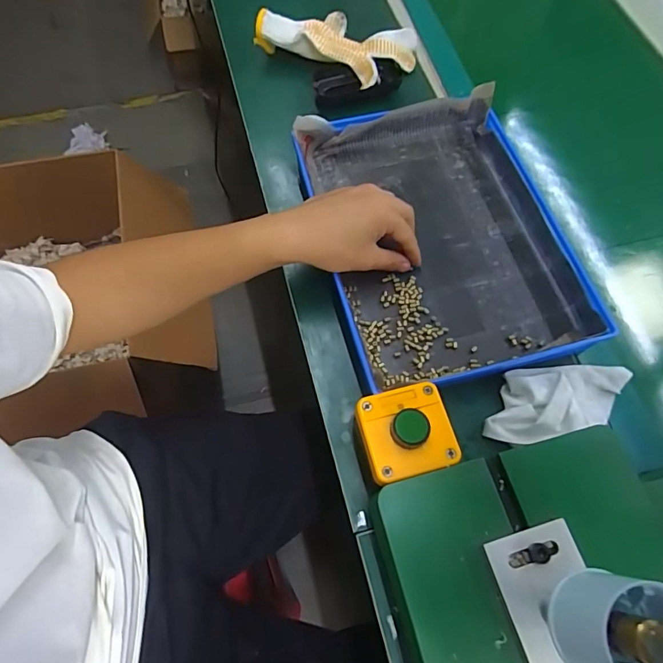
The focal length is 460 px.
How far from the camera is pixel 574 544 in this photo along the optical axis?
0.305 metres

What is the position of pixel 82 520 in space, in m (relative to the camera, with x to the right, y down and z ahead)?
(-0.228, 0.173, 0.416)

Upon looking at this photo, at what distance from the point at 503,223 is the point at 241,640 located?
545 millimetres

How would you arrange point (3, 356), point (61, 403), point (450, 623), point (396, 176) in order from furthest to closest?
1. point (61, 403)
2. point (396, 176)
3. point (3, 356)
4. point (450, 623)

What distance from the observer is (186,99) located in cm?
169.0

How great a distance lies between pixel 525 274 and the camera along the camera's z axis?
479 millimetres

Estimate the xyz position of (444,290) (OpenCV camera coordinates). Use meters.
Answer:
(0.116, -0.042, 0.467)

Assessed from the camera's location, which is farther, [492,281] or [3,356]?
[492,281]

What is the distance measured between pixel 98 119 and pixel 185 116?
0.331m

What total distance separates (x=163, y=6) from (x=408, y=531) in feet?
6.528

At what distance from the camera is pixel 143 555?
1.491 feet

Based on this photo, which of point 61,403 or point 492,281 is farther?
point 61,403

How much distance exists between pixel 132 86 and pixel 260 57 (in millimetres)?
1519

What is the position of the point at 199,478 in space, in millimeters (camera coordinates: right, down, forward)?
(-152, 169, 525)

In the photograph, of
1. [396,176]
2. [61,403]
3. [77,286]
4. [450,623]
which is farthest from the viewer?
[61,403]

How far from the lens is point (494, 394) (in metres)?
0.423

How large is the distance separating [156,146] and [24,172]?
0.617 m

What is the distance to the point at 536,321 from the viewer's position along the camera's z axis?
45.2 cm

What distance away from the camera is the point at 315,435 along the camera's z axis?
1.968 feet

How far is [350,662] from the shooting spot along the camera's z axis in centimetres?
48.8

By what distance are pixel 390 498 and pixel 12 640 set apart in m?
0.266

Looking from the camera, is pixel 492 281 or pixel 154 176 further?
pixel 154 176

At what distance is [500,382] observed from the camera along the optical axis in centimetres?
42.6
